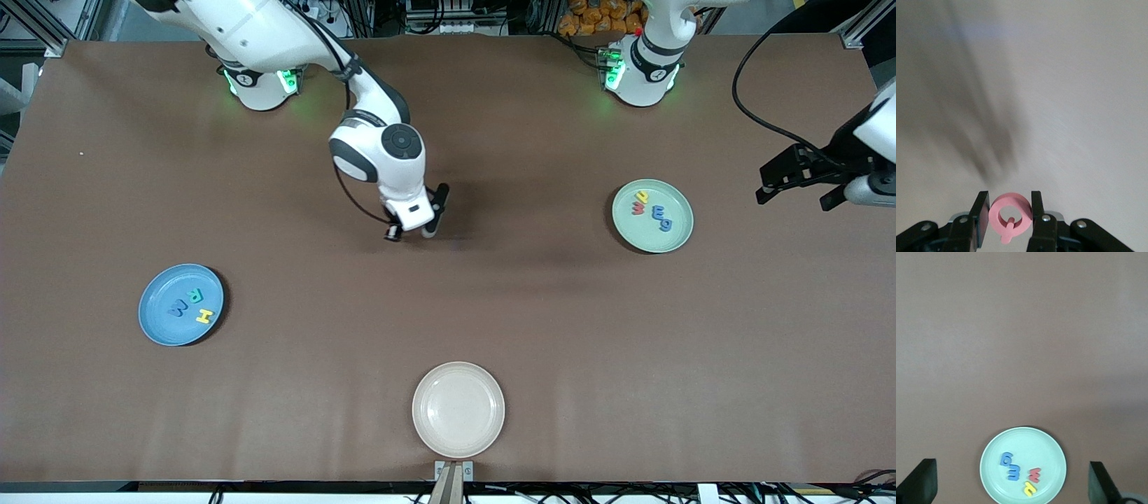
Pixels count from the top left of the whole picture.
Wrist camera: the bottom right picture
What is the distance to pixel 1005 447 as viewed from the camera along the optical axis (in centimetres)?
61.5

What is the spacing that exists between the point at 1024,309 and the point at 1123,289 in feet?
0.783

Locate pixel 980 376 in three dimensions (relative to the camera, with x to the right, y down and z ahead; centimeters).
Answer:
(-9.6, -0.3, 60.9)

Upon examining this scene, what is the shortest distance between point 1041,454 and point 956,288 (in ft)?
1.440

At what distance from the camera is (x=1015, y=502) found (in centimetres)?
61.2

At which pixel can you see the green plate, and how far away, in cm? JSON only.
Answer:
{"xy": [1044, 446], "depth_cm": 61.4}

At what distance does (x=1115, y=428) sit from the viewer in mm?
616

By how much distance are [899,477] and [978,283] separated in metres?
0.496

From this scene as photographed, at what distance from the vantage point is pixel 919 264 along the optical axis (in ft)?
1.952

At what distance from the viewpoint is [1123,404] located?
0.613m

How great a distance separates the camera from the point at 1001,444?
614 mm

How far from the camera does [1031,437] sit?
613mm

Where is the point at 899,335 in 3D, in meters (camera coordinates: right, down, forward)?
(-0.284, -0.099, 0.604)

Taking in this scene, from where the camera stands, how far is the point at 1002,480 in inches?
24.36

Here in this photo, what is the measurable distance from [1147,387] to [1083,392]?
158mm
